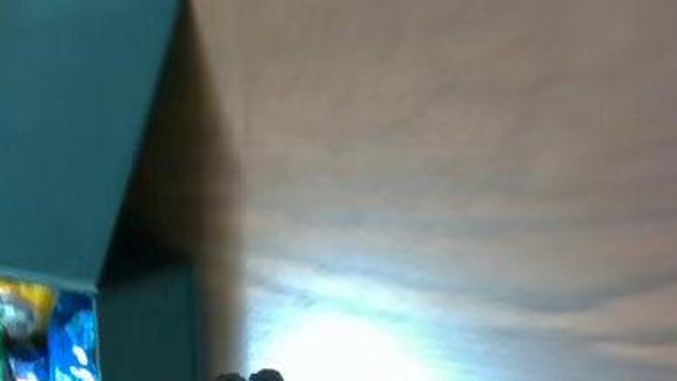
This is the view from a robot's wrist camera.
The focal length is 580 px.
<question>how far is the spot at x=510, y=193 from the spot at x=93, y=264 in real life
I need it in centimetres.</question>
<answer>~19 centimetres</answer>
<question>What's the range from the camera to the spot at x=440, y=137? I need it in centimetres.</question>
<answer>Around 27 centimetres.</answer>
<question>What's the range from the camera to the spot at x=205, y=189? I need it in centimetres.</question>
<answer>32 centimetres.</answer>
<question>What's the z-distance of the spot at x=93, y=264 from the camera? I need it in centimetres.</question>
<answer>26 centimetres or so.</answer>
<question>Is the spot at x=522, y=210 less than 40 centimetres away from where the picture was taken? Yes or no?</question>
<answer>yes</answer>
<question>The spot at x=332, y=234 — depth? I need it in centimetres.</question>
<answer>The camera is 29 centimetres from the spot at x=332, y=234.</answer>
